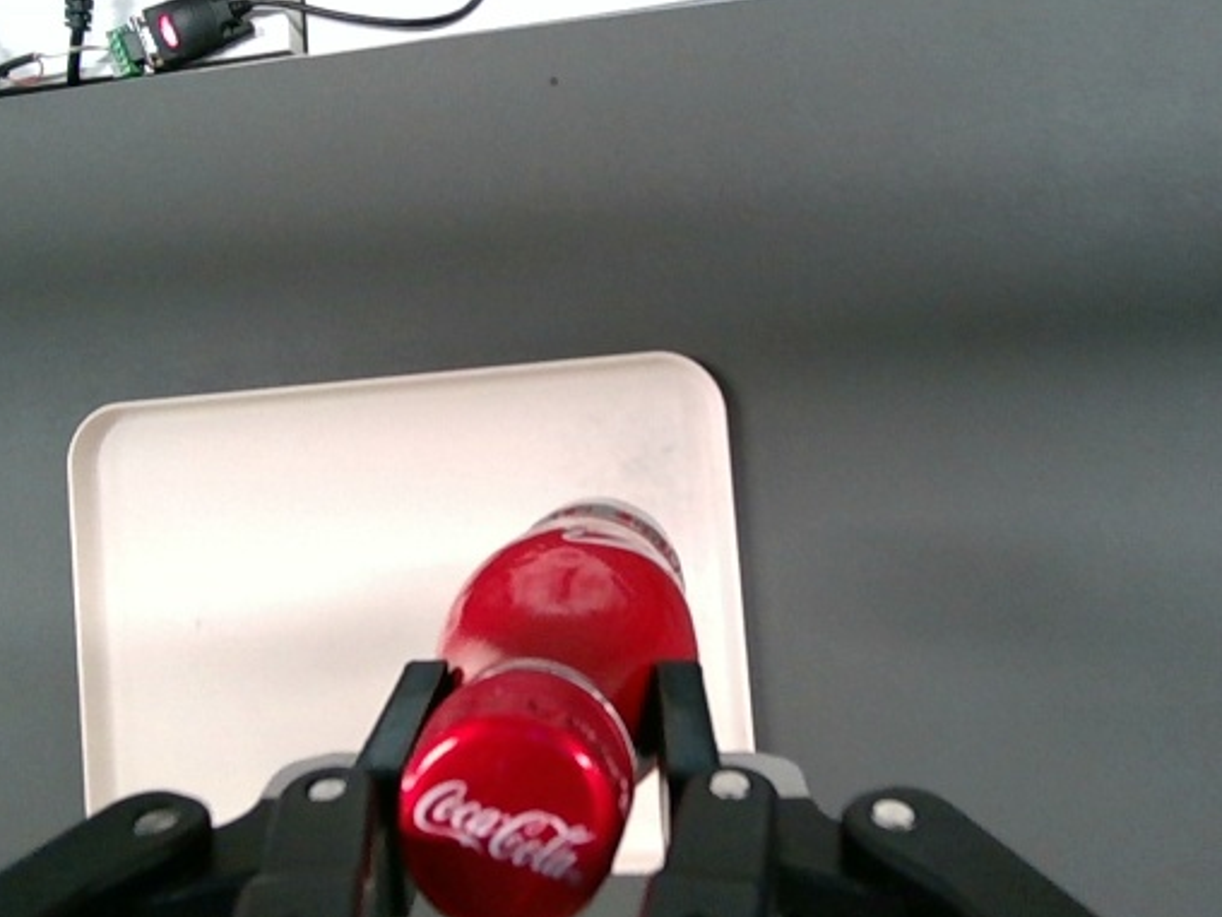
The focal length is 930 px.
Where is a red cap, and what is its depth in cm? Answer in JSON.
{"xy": [520, 773], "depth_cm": 10.6}
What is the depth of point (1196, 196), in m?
0.46
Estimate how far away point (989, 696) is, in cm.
46.4
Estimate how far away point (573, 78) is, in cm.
51.0
